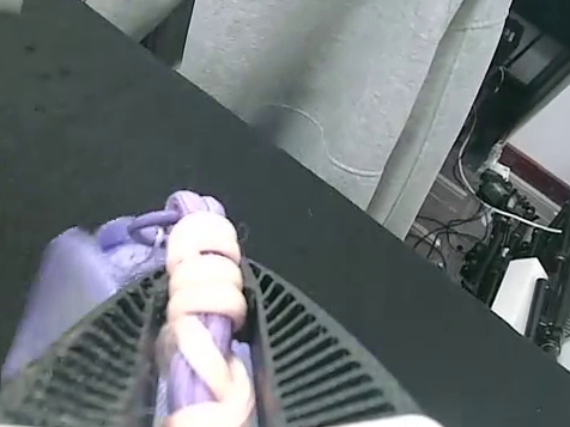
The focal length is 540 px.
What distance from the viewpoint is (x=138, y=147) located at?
0.46 metres

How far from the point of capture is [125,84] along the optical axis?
49.5cm

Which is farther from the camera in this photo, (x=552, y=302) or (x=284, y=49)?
(x=552, y=302)

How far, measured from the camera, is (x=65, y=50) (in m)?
0.50

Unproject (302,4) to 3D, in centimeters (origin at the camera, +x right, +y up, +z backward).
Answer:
(2.2, 26.0, -66.4)

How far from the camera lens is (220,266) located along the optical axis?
125mm

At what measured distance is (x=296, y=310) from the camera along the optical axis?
11.5cm

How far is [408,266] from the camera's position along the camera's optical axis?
485 millimetres

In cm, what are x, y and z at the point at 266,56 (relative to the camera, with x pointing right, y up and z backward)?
(-2.5, 21.3, -72.7)

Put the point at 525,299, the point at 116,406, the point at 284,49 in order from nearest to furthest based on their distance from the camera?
the point at 116,406, the point at 284,49, the point at 525,299

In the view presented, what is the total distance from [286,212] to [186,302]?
1.169 ft

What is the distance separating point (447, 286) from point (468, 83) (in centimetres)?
34.0

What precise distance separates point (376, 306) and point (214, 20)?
448 millimetres

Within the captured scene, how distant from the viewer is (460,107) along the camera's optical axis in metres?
0.74

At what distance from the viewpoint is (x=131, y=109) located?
1.573ft

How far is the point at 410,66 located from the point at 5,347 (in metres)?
0.54

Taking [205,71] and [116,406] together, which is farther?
[205,71]

